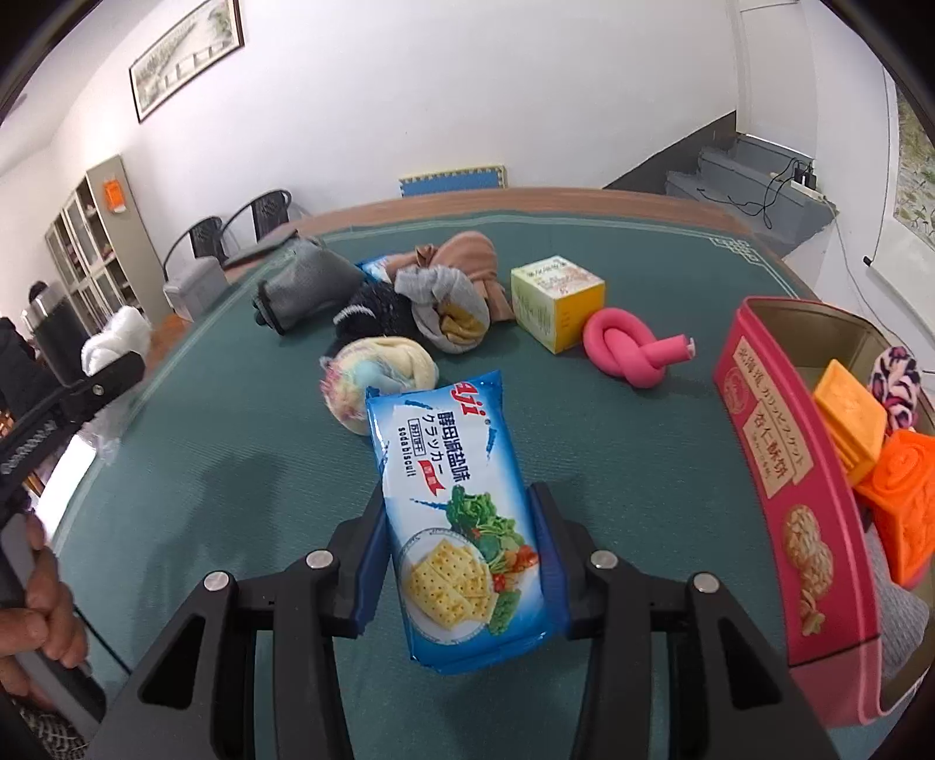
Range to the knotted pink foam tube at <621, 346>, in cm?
19.8 centimetres.
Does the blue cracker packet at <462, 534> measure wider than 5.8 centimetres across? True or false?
False.
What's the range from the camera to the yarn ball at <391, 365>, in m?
0.177 metres.
